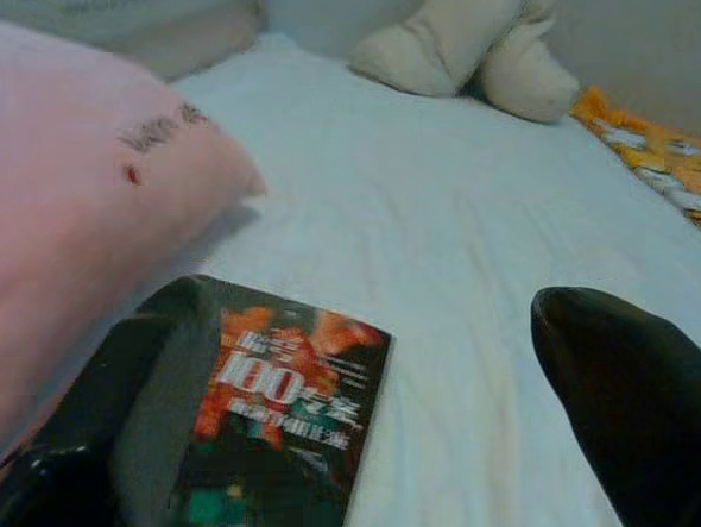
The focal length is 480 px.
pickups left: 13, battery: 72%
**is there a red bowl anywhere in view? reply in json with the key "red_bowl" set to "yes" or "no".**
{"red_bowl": "no"}

**depth of the surface at (x=334, y=318)
In metres, please. Use a full sentence.**
The depth at the surface at (x=334, y=318) is 0.333 m.

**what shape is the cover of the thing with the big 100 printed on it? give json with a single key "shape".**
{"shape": "rectangular"}

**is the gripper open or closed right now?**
the gripper is open.

**What distance separates the book at (x=283, y=428) from the camera, in metres? Use a full sentence.**
From where the picture was taken, the book at (x=283, y=428) is about 0.250 m away.

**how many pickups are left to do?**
there are 13 pickups left.

**Which of these two is further from the camera: the surface at (x=189, y=287), the surface at (x=387, y=411)? Use a full sentence.**
From the camera's viewpoint, the farther of the surface at (x=189, y=287) and the surface at (x=387, y=411) is the surface at (x=387, y=411).

